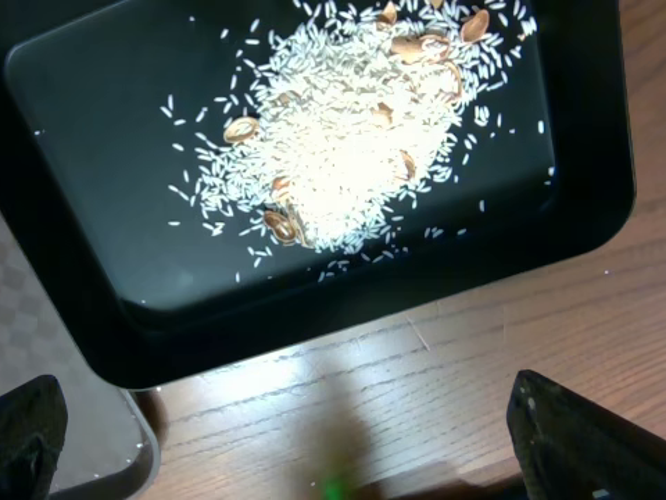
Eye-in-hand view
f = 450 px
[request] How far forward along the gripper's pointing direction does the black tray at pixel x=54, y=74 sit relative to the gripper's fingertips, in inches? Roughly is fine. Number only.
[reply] 6
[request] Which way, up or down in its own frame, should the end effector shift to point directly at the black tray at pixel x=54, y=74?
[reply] up
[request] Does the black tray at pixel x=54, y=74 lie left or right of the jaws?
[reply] left
